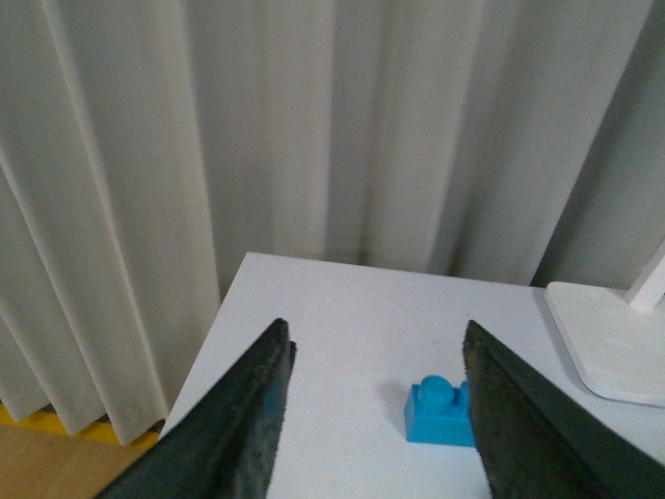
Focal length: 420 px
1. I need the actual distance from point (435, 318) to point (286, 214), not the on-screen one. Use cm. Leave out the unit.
26.7
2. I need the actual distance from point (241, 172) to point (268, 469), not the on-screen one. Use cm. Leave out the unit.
56.8
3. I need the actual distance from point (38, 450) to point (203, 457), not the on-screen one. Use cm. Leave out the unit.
152.6
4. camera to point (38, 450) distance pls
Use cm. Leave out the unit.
120.9
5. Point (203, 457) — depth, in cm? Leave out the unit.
6.0
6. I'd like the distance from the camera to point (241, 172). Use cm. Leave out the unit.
61.3
